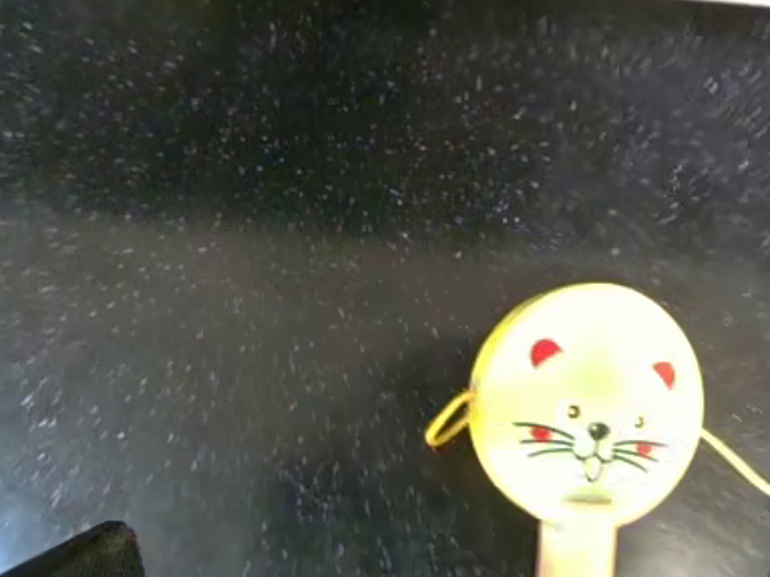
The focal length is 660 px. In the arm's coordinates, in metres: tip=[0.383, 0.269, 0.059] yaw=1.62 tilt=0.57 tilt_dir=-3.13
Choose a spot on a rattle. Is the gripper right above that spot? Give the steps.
Rattle: pixel (582, 403)
Going straight down, the gripper lands at: (452, 492)
Offset right in the picture ~ 0.023 m
Offset up in the picture ~ 0.021 m
Picture right, in the arm's axes = (cos(yaw), sin(yaw)) = (cos(1.62), sin(1.62)) = (-0.049, 0.999)
Picture up, in the arm's axes = (-sin(yaw), cos(yaw)) = (-0.999, -0.049)
Move = offset right * picture right + offset up * picture up = 0.023 * (-0.049, 0.999) + 0.021 * (-0.999, -0.049) = (-0.022, 0.022) m
Target = tip + move = (0.383, 0.269) + (-0.022, 0.022) = (0.361, 0.291) m
Distance to move = sqrt((-0.022)**2 + 0.022**2) = 0.031 m
Lined up (within 0.02 m)? 0.031 >= 0.02, so no
